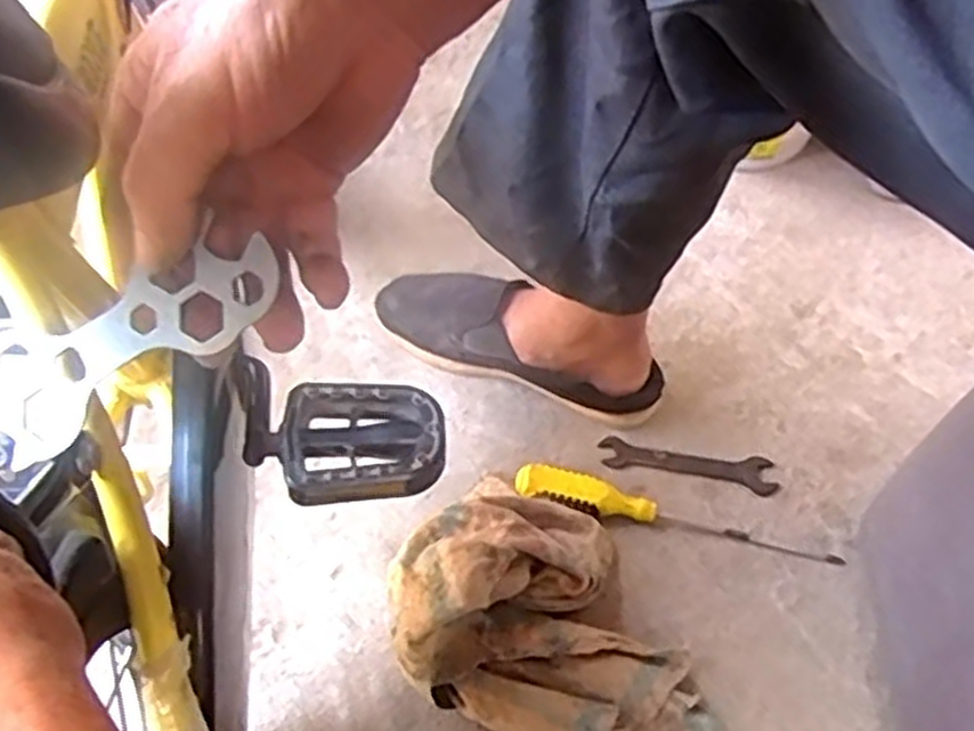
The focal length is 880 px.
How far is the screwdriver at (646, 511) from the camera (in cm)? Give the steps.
Opposite edges: (525, 464), (844, 564)
Real size across the line of sight ≈ 25.7 cm
Apparent size = √((844 - 525)² + (564 - 464)²) = 334 px
Distance from the camera = focal length × real size / apparent size = 880 × 25.7 / 334 = 67.7 cm
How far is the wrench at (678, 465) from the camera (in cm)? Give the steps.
Opposite edges: (604, 449), (774, 481)
Real size across the line of sight ≈ 14.1 cm
Apparent size = √((774 - 604)² + (481 - 449)²) = 173 px
Distance from the camera = focal length × real size / apparent size = 880 × 14.1 / 173 = 71.7 cm
